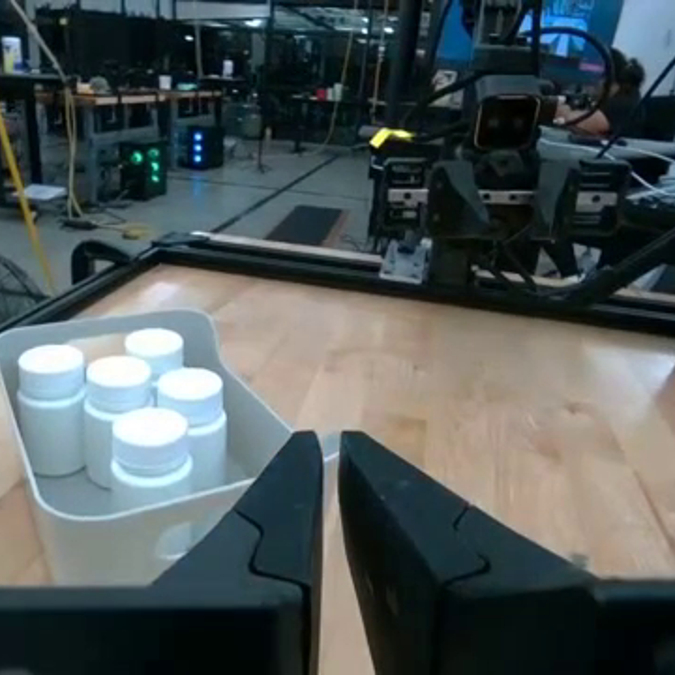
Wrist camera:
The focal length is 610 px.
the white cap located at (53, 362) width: 34 millimeters
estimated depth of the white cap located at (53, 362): 348 millimeters
